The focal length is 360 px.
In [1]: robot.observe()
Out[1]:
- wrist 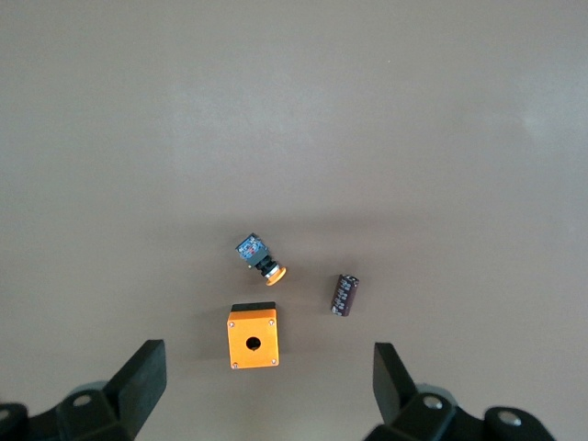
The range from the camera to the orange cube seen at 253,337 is 54 cm.
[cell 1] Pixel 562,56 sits 55 cm from the camera.
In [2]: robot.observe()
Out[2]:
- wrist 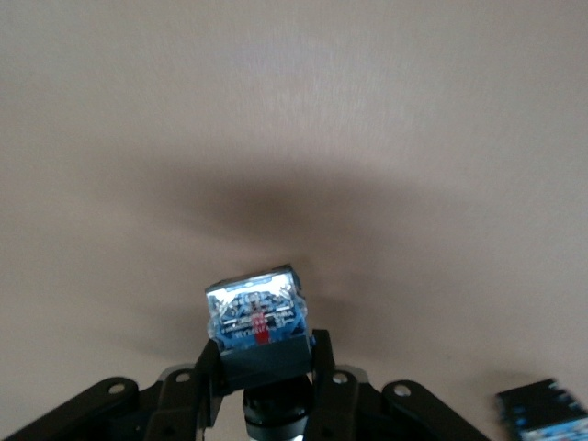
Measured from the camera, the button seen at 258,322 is 13 cm away.
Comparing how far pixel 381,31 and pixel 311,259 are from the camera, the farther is pixel 311,259.
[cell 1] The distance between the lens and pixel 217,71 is 52 cm.
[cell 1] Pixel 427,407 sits 10 cm from the camera.
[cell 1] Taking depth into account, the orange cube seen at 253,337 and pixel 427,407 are 47 cm apart.
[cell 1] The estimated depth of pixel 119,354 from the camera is 58 cm.
